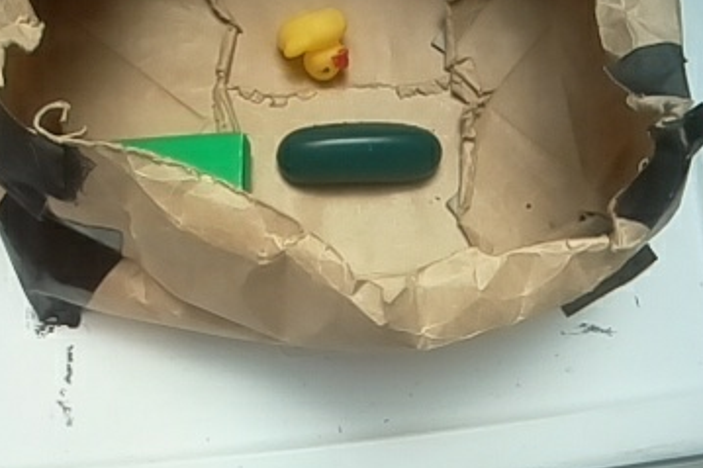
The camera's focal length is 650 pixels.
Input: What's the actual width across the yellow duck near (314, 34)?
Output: 1.1 inches
